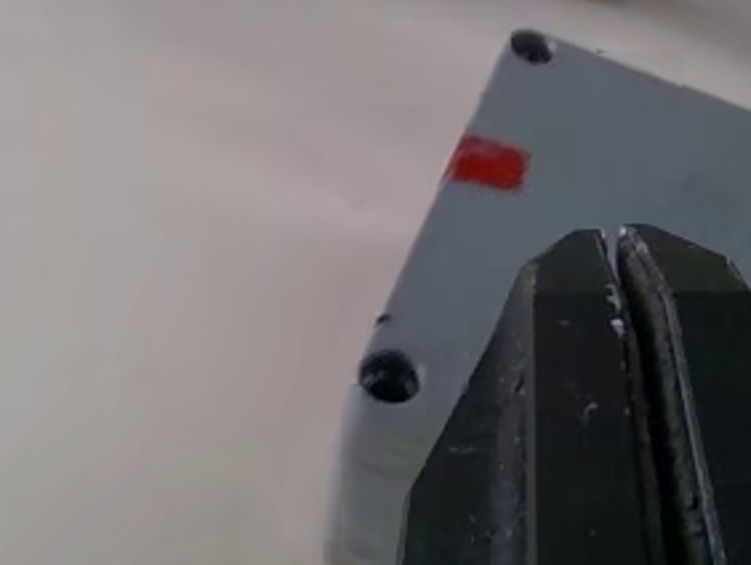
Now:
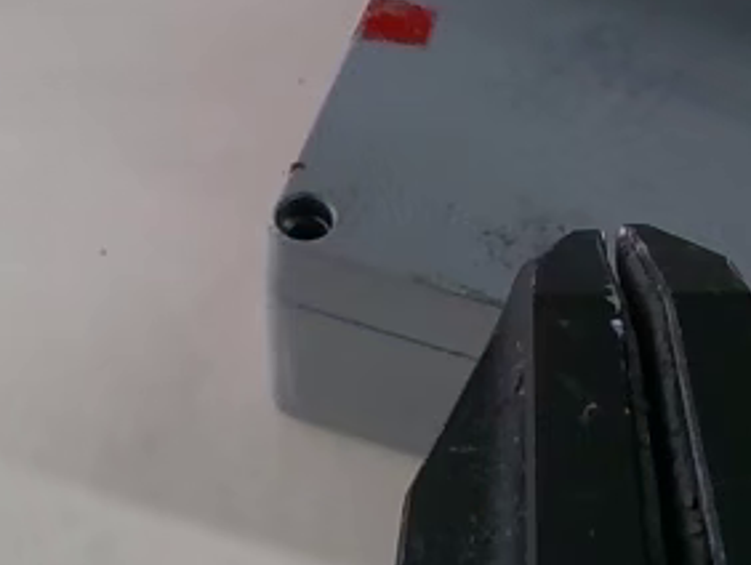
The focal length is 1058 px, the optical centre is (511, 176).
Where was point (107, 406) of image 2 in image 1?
[151, 548]
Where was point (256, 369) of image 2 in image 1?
[309, 514]
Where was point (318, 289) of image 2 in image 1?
[395, 453]
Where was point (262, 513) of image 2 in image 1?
out of view
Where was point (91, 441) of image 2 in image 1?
out of view
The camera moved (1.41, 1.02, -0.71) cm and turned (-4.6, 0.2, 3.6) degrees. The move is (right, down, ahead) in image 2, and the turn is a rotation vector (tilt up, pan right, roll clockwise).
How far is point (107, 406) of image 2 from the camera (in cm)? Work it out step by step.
In image 1: (151, 548)
Lens distortion: small
Without the rotation = (151, 548) rotated by (4.6, -0.2, -3.6) degrees = (177, 477)
Parallax in y = 477 - 406 = 71 px
Pixels from centre = 477 - 176 = 301 px
Depth = (focal length * move down - pixels from centre * move ahead) / parallax = (1058 * 1.02 - 301 * (-0.71)) / 71 = (1079.16 - (-213.71)) / 71 = 1292.87 / 71 = 18.2 cm
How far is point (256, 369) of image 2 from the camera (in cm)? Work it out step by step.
In image 1: (309, 514)
Lens distortion: small
Without the rotation = (309, 514) rotated by (4.6, -0.2, -3.6) degrees = (328, 435)
Parallax in x = 328 - 256 = 72 px
Pixels from centre = 328 - 511 = -183 px
Depth = (focal length * move right - pixels from centre * move ahead) / parallax = (1058 * 1.41 - (-183) * (-0.71)) / 72 = (1491.78 - 129.93) / 72 = 1361.85 / 72 = 18.9 cm
